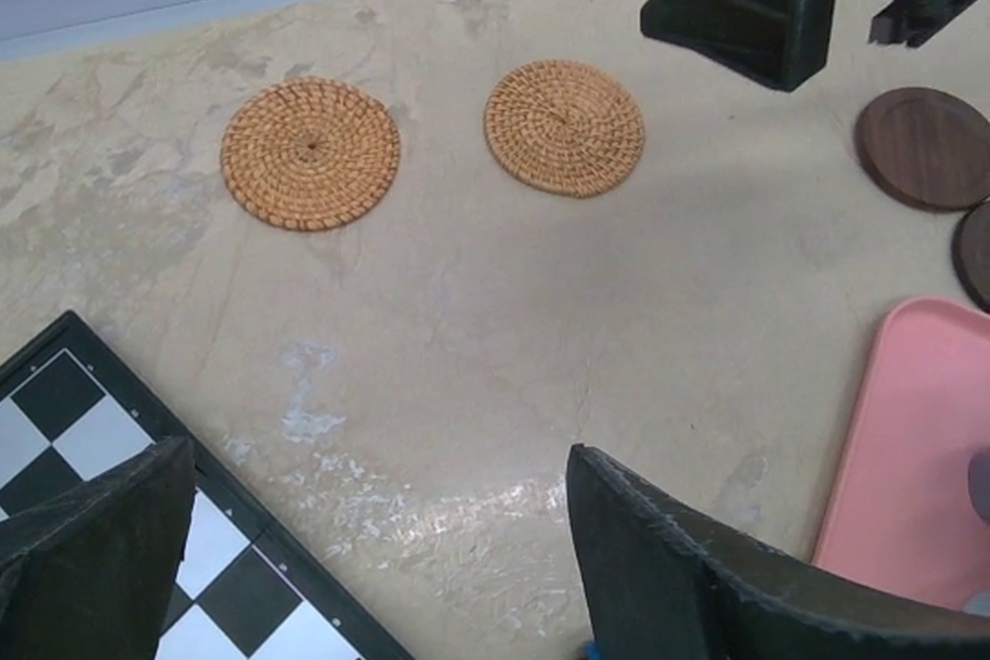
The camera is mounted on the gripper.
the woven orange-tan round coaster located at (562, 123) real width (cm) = 9.8
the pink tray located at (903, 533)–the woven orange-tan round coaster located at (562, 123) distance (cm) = 29.5
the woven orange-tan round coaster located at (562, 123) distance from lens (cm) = 44.0
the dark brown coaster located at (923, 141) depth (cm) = 44.2
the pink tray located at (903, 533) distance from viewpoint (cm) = 36.4
